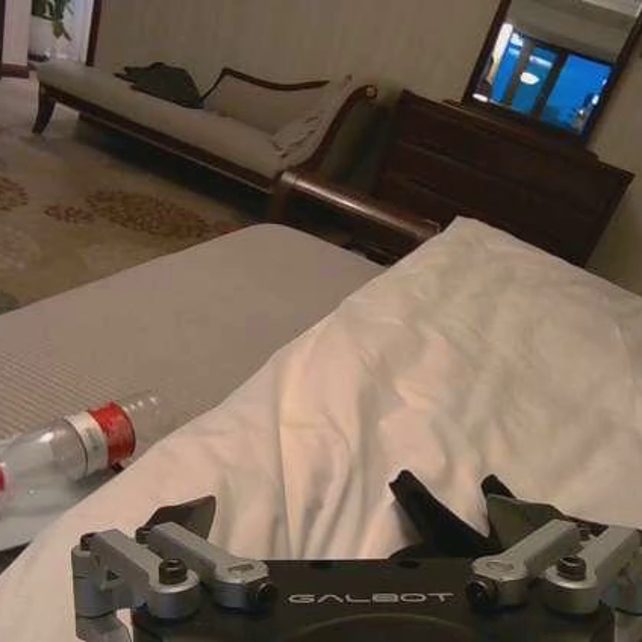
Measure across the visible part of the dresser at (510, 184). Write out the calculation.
Actual size ~ 107.2 cm
Edge pixels: (388, 139), (608, 221)
Size in the image = sqrt((608 - 388)**2 + (221 - 139)**2) = 235 px
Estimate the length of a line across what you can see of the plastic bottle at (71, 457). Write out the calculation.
Actual size ~ 6.1 cm
Edge pixels: (56, 421), (80, 478)
Size in the image = sqrt((80 - 56)**2 + (478 - 421)**2) = 62 px
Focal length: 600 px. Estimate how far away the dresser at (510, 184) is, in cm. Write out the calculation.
Distance = focal length * actual size / size in the image = 600 * 107.2 / 235 = 273.7 cm
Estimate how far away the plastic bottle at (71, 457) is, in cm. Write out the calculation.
Distance = focal length * actual size / size in the image = 600 * 6.1 / 62 = 59.0 cm
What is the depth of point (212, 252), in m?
1.29
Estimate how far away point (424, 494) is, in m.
0.43
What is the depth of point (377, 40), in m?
3.10
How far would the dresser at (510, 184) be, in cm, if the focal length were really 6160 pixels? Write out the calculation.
Distance = focal length * actual size / size in the image = 6160 * 107.2 / 235 = 2810.0 cm
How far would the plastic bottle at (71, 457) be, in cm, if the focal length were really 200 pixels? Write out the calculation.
Distance = focal length * actual size / size in the image = 200 * 6.1 / 62 = 19.7 cm
